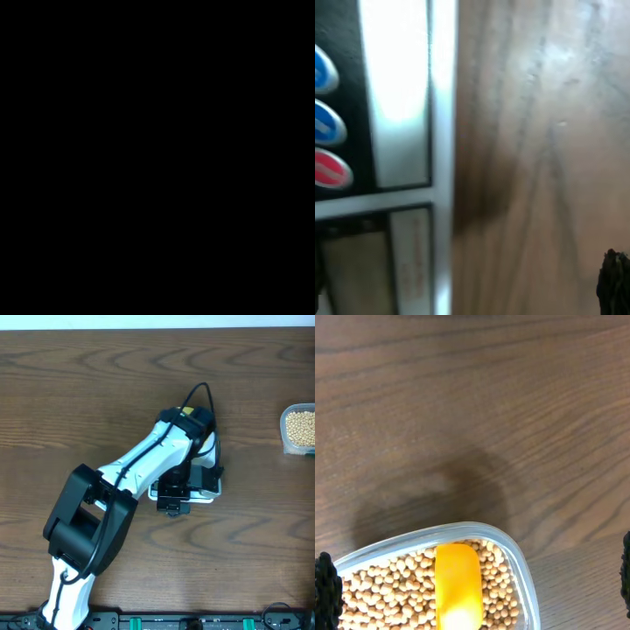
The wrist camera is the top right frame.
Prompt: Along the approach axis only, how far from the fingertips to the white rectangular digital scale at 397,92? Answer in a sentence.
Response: For the fingertips to be even with the white rectangular digital scale at 397,92, the arm must advance 1.0 centimetres.

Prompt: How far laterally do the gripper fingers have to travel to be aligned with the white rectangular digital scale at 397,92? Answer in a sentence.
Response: Seen from the wrist camera, the white rectangular digital scale at 397,92 is offset from the fingertips by 1.7 centimetres to the left.

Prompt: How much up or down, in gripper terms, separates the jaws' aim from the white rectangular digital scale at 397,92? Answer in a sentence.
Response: In the tool frame, the white rectangular digital scale at 397,92's up/down displacement from the approach line is 5.5 centimetres up.

